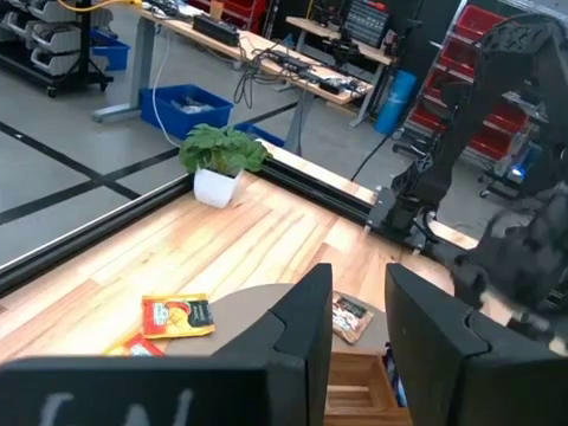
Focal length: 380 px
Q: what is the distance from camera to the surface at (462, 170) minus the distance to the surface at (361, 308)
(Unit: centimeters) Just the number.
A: 348
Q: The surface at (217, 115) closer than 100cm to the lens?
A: no
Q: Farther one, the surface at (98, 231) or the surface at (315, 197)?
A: surface at (315, 197)
